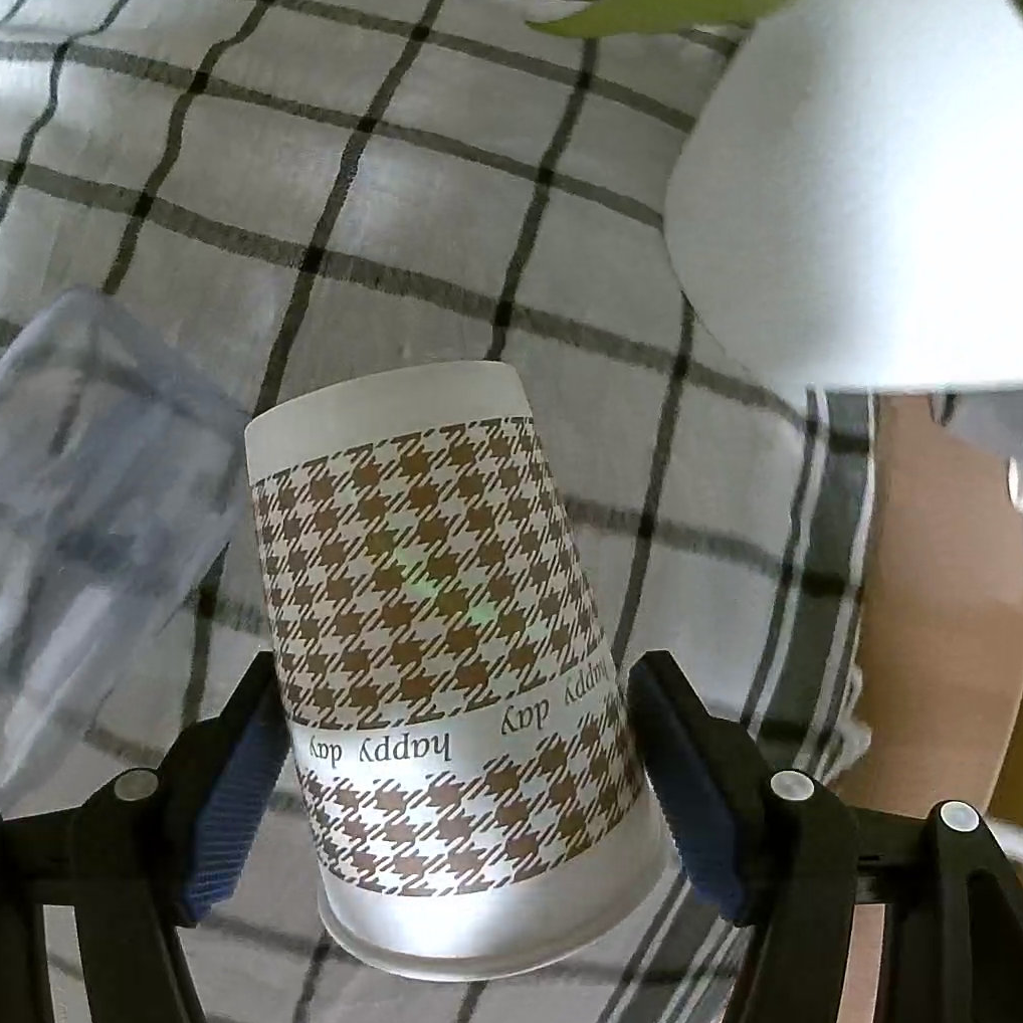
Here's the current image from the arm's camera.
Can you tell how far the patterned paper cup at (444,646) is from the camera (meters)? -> That's 0.079 meters.
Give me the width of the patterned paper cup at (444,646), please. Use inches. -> Something like 2.0 inches.
